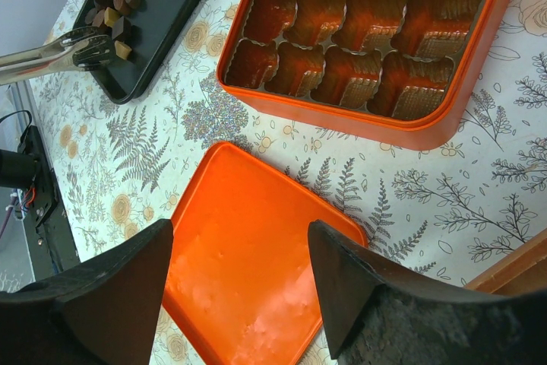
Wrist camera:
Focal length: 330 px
Operator: Align with the chocolate at (121, 32): left or right?
[A] right [B] left
Robot: B
Operator: Are my fingertips within 45 centimeters of the orange box at (436, 46)?
[A] No [B] Yes
Robot: B
Operator: For alignment with the black tray at (159, 19), what lateral step should the arm take?
[A] right: 11.2 centimeters [B] left: 11.2 centimeters
Robot: B
